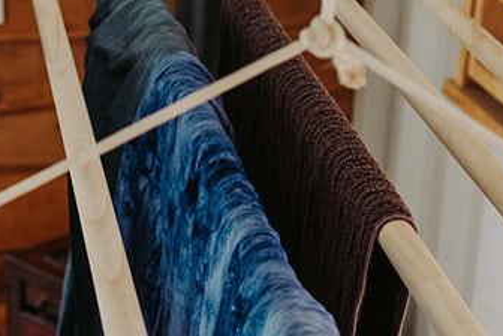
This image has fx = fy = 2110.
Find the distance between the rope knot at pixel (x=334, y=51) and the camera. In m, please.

1.508

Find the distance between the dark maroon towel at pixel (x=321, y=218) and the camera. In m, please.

1.763

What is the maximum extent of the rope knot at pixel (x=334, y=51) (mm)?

60

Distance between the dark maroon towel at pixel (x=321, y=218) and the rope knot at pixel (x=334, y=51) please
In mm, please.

280

